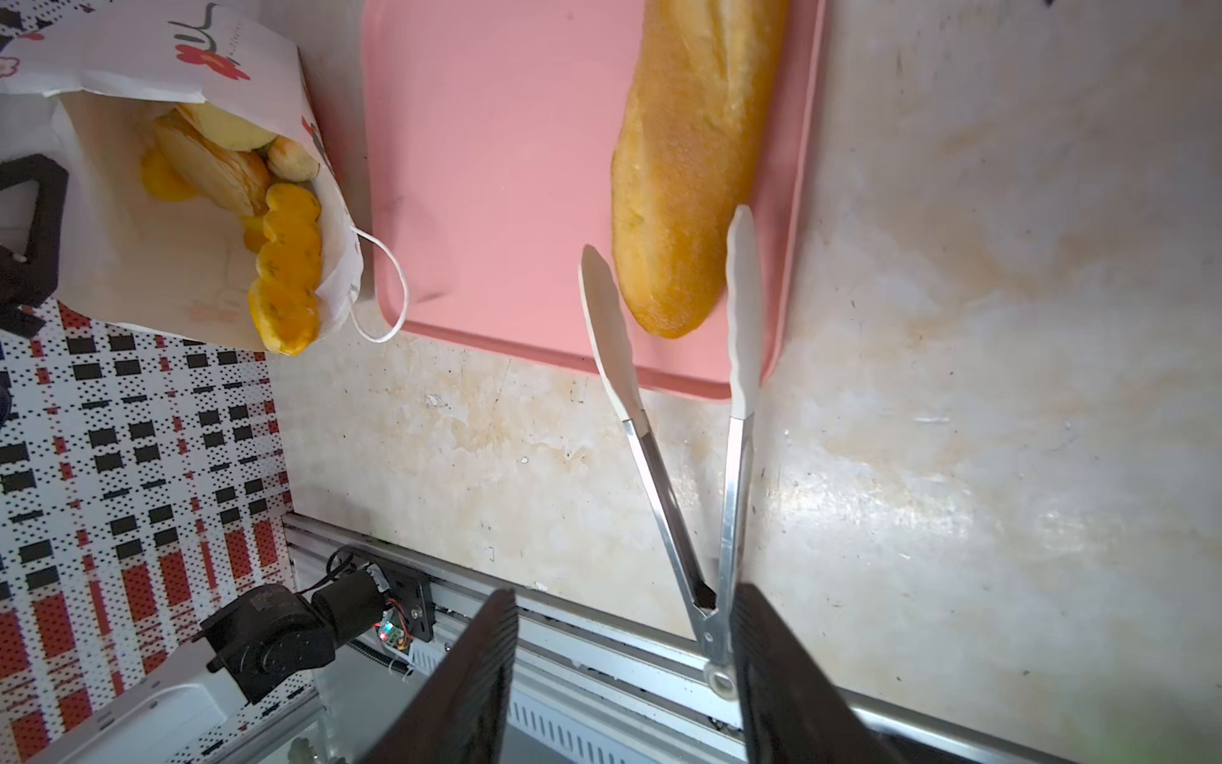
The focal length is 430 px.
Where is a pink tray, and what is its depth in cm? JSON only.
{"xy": [498, 83], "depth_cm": 30.3}
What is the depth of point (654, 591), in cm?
29.3
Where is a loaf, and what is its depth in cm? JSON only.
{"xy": [685, 157], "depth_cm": 18.4}
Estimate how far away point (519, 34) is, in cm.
28.6
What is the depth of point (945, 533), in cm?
19.5
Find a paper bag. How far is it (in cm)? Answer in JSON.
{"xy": [154, 261], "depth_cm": 36.0}
